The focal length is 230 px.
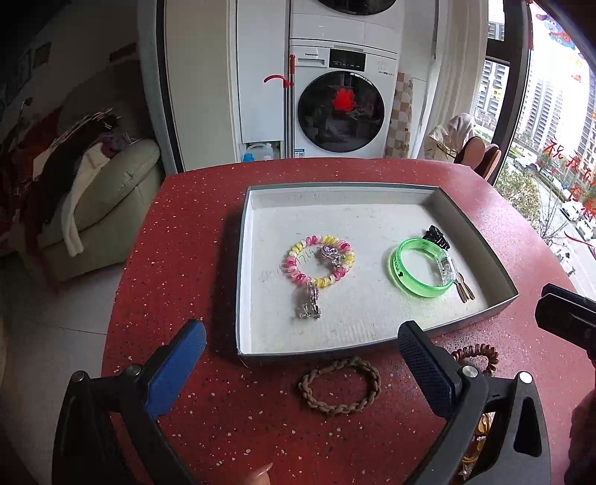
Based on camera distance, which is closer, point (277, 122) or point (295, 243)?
point (295, 243)

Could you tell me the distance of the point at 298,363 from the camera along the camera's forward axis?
163 millimetres

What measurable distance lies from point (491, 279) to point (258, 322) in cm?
27.5

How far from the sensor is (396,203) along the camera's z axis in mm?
319

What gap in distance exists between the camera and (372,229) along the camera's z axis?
277 millimetres

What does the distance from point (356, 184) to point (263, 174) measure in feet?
0.559

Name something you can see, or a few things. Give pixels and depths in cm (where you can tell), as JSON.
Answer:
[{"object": "red speckled table", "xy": [178, 261], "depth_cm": 24.2}, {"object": "green bangle", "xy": [421, 272]}, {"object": "brown coil hair tie", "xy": [476, 354]}, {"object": "shallow grey box", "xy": [244, 238], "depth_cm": 22.3}, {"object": "brown braided band", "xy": [340, 385]}, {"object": "washing machine", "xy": [343, 108], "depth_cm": 104.9}]

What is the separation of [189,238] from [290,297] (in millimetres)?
156

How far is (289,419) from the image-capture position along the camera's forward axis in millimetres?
138

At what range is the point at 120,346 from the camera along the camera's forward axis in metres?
0.163

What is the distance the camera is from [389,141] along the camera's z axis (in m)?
1.267

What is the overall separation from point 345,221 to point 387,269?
0.280ft

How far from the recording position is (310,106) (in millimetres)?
1028

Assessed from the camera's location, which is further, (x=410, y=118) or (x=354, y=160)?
(x=410, y=118)

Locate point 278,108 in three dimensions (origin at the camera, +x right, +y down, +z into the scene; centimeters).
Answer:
(-11.8, -78.6, 105.0)

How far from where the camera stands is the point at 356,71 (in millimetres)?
888

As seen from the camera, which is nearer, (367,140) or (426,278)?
(426,278)

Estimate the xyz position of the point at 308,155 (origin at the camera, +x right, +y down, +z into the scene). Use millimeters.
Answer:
(45, -576, 1249)
